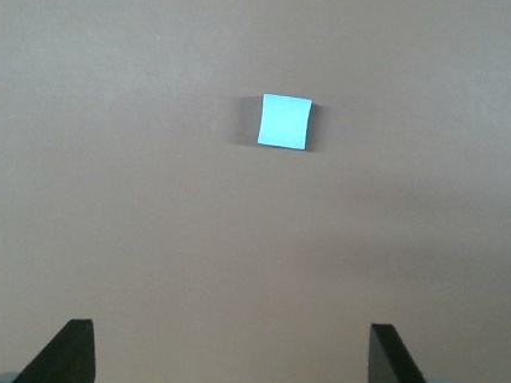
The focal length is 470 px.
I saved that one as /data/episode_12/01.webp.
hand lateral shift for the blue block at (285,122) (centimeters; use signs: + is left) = -3.8
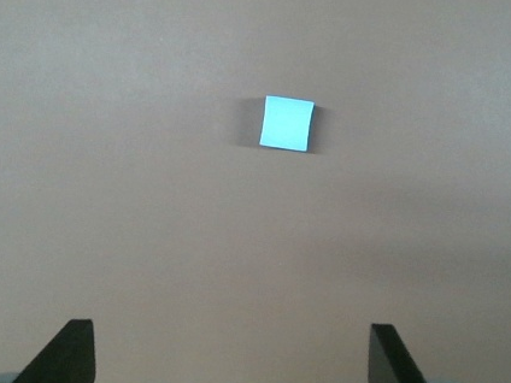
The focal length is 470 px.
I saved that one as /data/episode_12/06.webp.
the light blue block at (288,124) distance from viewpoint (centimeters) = 57.8
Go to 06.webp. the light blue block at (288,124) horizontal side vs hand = right
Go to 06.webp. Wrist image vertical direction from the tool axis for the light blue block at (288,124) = up
